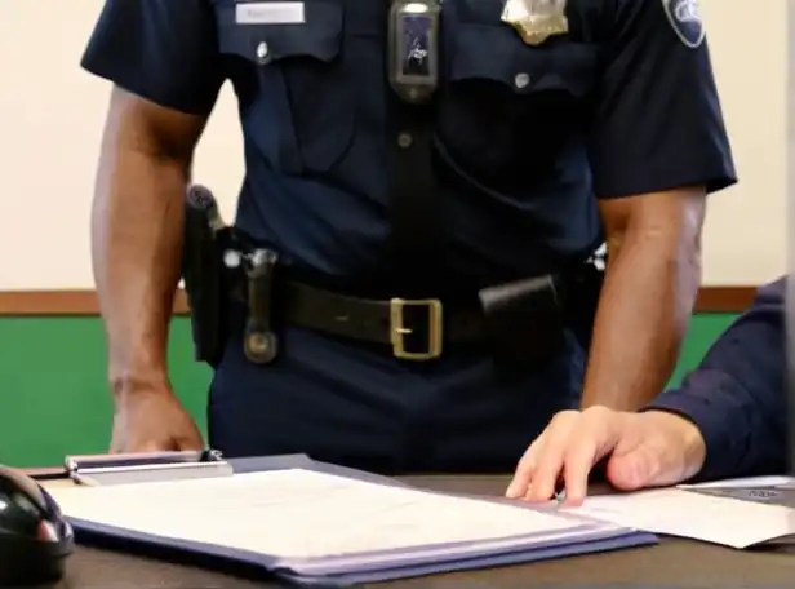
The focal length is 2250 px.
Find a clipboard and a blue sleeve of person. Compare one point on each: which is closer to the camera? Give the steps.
Clipboard: pixel (345, 568), depth ≈ 113.6 cm
Blue sleeve of person: pixel (742, 393), depth ≈ 158.2 cm
Comparison: 113.6 < 158.2
Closer: clipboard
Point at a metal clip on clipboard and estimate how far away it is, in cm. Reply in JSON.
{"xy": [146, 466], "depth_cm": 144.6}
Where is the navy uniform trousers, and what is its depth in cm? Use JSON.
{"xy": [386, 406], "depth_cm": 194.5}
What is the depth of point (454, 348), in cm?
195.3
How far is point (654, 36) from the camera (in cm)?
198.4
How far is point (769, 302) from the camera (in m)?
1.654
